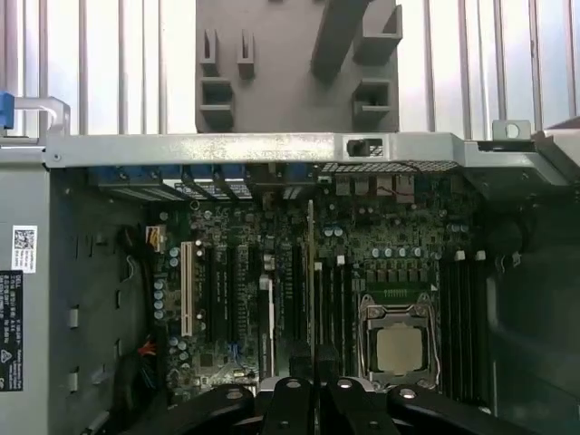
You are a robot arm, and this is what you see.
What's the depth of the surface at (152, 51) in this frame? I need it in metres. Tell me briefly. 0.364 m, roughly.
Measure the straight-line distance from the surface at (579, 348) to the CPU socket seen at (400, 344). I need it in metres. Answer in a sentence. That's roughly 0.136 m.
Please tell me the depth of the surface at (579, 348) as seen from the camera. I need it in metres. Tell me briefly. About 0.246 m.
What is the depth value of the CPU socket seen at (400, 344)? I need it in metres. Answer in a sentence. It's about 0.339 m away.
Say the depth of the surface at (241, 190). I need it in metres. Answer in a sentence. It's about 0.278 m away.
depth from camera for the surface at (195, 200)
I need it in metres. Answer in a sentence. The depth is 0.341 m.
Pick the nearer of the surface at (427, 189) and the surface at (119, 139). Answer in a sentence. That would be the surface at (119, 139).
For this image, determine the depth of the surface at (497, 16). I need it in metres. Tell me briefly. Maybe 0.383 m.
